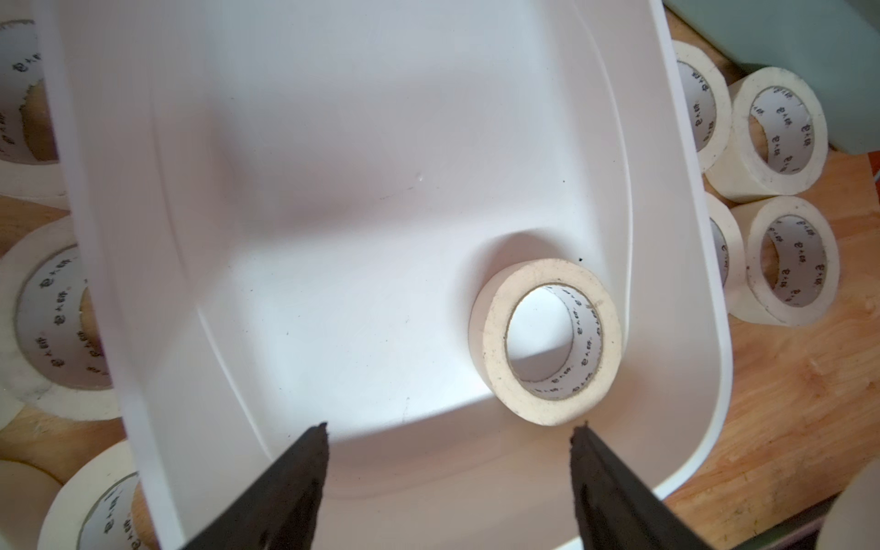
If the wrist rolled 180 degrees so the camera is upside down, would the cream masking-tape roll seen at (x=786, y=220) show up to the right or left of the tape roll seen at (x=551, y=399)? left
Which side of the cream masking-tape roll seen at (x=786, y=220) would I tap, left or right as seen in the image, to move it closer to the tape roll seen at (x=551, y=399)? right
